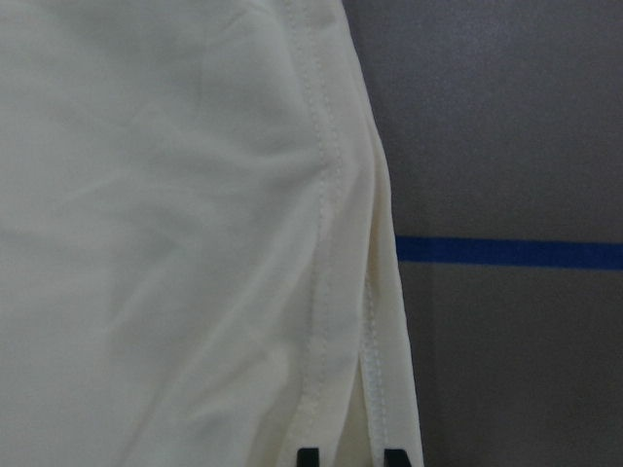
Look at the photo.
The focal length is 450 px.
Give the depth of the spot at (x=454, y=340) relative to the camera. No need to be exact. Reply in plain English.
Roughly 169 mm.
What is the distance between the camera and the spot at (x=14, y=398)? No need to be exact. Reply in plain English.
The depth is 176 mm.
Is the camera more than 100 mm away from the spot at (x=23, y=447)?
Yes.
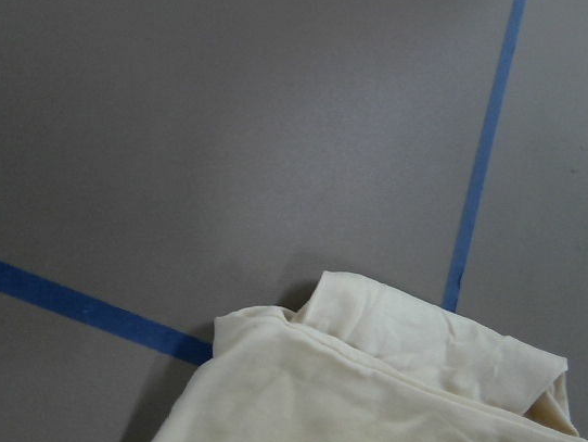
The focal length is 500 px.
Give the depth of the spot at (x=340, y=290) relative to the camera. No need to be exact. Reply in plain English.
Roughly 229 mm.
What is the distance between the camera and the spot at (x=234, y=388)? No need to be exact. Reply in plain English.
The depth is 199 mm.
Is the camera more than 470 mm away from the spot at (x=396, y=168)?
No.
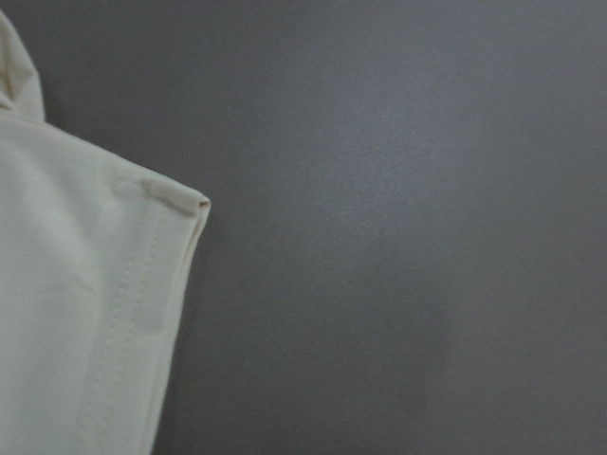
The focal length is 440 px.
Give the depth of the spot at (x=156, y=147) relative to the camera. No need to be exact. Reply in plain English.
Roughly 172 mm.
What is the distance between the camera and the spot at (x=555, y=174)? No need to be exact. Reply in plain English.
The depth is 222 mm.
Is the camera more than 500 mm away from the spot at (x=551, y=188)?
No.
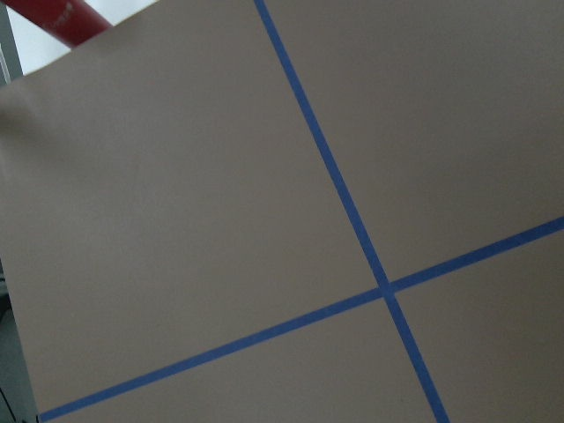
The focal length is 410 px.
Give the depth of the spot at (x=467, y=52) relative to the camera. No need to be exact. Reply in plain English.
Roughly 370 mm.
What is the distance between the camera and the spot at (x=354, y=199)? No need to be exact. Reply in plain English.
The depth is 379 mm.
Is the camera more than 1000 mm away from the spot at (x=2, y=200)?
No.
